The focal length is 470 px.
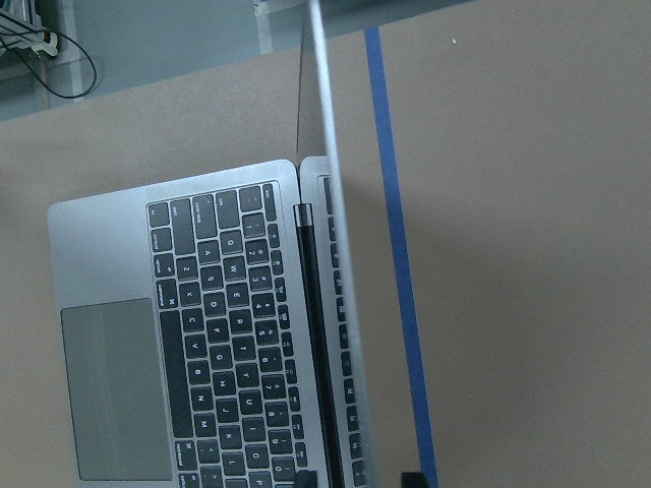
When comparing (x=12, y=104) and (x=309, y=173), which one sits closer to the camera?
(x=309, y=173)

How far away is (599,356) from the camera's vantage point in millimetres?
290

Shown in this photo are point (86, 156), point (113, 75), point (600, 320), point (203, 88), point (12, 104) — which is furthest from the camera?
point (12, 104)

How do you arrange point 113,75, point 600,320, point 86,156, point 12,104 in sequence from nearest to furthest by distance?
point 600,320, point 86,156, point 113,75, point 12,104

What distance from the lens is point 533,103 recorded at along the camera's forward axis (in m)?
0.299

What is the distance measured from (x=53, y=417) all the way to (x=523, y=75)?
438 mm

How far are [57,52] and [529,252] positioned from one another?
164.7cm

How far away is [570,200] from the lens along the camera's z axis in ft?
0.964

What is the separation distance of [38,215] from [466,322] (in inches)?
13.88

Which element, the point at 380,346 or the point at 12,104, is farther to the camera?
the point at 12,104

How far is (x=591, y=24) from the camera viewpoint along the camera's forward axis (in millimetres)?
291

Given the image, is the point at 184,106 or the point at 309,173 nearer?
the point at 309,173

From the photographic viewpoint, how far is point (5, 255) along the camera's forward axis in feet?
1.334

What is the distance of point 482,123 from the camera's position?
30.7 cm

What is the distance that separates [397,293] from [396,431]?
9.4 cm

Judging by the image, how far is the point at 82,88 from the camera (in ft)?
4.791

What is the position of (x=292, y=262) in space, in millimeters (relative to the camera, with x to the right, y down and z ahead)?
(-23, 12, 323)

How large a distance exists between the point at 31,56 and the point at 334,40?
1590mm

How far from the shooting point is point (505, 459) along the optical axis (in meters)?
0.303

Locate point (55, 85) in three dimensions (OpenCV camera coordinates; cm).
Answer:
(-85.6, -50.8, 149.1)

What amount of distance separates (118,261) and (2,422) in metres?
0.191

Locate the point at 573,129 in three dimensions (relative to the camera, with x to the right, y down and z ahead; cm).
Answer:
(15.4, -7.2, 29.3)

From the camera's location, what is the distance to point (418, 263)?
318 mm
